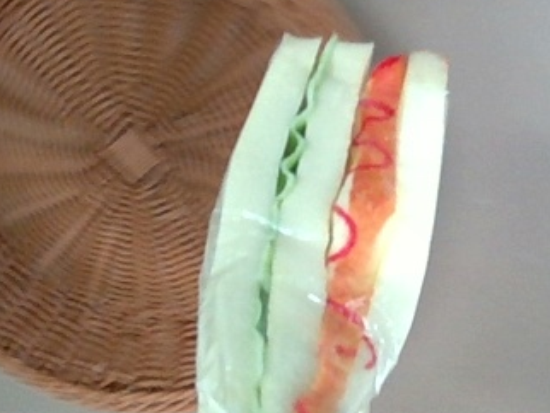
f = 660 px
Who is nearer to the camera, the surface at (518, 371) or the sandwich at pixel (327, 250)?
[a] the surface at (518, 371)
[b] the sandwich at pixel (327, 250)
[b]
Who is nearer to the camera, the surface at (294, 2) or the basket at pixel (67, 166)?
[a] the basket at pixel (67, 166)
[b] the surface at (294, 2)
[b]
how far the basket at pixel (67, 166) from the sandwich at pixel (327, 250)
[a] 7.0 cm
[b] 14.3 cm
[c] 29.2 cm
[c]
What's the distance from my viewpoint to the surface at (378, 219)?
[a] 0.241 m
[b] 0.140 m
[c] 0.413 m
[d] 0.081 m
[b]
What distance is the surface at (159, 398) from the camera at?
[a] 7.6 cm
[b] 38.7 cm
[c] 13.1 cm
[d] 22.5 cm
[b]
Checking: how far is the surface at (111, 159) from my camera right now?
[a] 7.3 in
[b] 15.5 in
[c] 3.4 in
[b]
